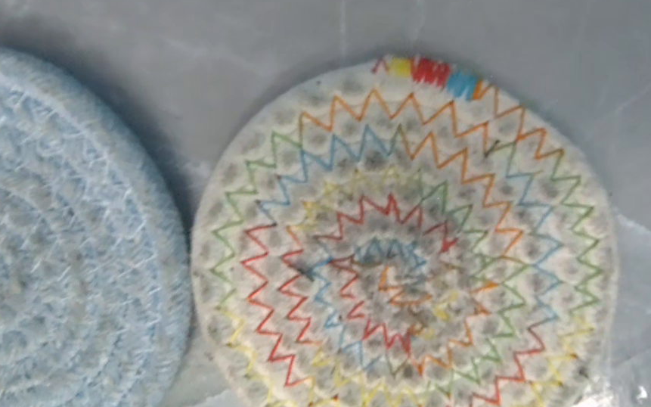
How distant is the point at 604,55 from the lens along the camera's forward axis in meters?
0.113

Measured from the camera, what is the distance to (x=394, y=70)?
0.382 ft

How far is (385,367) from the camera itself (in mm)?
137

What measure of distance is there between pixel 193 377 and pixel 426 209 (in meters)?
0.079

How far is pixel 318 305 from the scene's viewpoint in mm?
134

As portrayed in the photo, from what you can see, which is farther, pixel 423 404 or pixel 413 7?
pixel 423 404

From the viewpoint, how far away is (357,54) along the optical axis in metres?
0.121

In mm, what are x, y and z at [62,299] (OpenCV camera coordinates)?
(-67, 22, 144)

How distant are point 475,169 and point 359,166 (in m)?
0.028

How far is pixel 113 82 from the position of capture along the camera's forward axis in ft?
0.440

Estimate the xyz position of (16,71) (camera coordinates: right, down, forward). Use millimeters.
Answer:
(-73, -30, 129)

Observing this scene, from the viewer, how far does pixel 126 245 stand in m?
0.137

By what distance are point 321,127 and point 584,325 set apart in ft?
0.267

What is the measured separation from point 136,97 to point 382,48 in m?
0.063

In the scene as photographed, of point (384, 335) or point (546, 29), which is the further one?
point (384, 335)

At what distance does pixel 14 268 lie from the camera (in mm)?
144

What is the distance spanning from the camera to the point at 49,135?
0.133m

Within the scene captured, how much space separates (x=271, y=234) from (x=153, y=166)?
33 millimetres

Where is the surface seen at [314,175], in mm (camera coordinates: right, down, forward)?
(-2, -7, 125)

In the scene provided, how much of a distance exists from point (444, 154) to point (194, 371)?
0.089m
